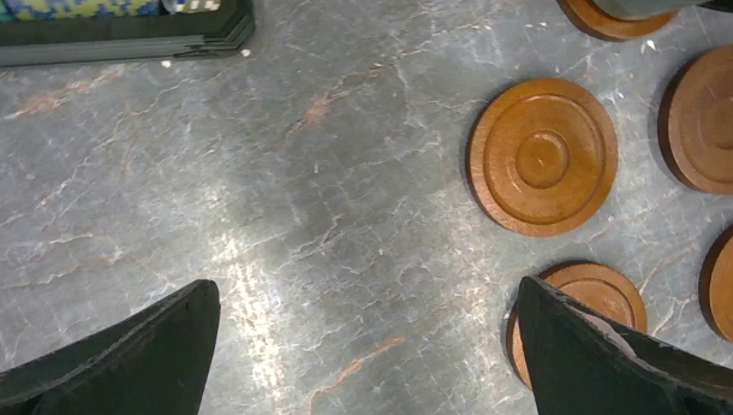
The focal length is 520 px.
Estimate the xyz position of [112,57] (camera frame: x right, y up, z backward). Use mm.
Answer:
(-142, 83, -292)

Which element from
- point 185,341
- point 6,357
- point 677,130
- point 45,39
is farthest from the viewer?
point 677,130

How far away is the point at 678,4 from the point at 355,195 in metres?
0.229

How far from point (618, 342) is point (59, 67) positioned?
1.109ft

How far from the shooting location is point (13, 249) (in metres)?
0.322

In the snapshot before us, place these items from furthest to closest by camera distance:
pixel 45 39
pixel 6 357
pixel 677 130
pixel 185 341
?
pixel 677 130 → pixel 6 357 → pixel 45 39 → pixel 185 341

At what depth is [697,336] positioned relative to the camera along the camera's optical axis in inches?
16.03

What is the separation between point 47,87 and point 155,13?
0.095 metres

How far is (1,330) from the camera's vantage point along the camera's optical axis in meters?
0.325

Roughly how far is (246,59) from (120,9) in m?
0.082

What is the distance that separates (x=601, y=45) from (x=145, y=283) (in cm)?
35.2

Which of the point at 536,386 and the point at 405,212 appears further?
the point at 405,212

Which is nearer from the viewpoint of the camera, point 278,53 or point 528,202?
point 278,53

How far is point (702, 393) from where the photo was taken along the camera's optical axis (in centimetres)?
6.8

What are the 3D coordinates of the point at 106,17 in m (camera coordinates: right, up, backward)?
(-0.134, 0.098, -0.271)

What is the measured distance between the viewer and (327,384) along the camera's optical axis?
36.3 cm

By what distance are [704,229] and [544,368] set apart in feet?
1.153

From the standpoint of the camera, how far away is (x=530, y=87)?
0.352 m

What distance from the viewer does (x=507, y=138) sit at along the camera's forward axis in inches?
13.97

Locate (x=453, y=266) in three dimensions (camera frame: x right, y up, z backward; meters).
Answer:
(0.062, -0.042, -0.368)

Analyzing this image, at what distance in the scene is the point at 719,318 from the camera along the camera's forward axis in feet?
1.300

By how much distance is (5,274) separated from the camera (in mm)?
322

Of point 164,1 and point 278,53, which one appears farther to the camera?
point 278,53
